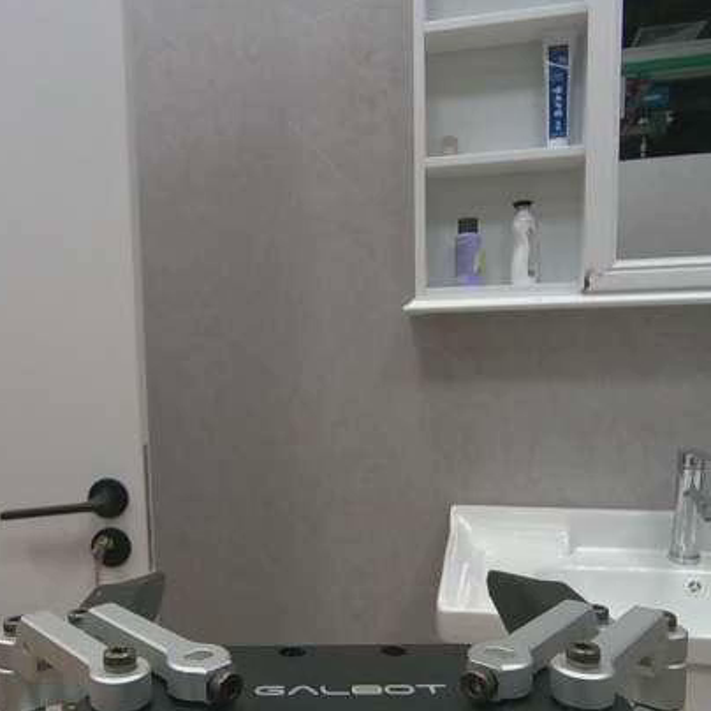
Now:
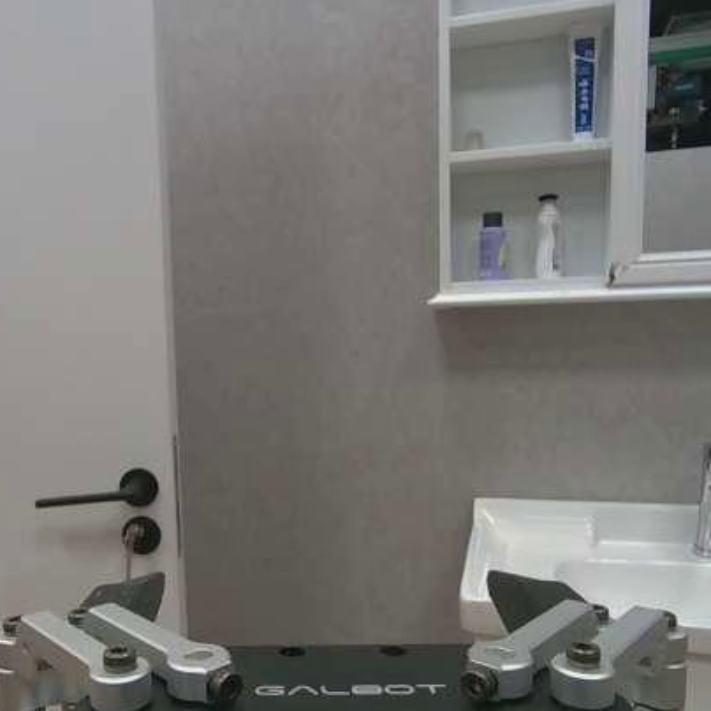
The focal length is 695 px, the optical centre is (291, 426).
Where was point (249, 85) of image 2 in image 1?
[221, 87]
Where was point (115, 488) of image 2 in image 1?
[83, 499]
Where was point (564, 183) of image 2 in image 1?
[538, 189]
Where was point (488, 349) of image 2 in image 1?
[463, 355]
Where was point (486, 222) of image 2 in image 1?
[461, 228]
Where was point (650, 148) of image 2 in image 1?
[622, 156]
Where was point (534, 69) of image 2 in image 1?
[508, 75]
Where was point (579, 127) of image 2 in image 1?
[554, 133]
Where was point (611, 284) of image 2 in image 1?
[586, 290]
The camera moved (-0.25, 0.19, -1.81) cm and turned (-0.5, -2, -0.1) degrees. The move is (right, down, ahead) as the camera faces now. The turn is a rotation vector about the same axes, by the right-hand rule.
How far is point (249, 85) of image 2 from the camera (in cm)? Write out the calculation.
Match in image 1: (221, 87)
Lens distortion: small
Without the rotation = (221, 87) rotated by (0.5, 2, 0.1) degrees = (246, 80)
Shift in y = 80 - 85 = -5 px, too small to triangulate
Depth by eye ~ 114.9 cm
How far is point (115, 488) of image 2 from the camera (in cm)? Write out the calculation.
Match in image 1: (83, 499)
Lens distortion: small
Without the rotation = (83, 499) rotated by (0.5, 2, 0.1) degrees = (109, 492)
Shift in x = 109 - 115 = -6 px, too small to triangulate
Depth by eye ~ 75.8 cm
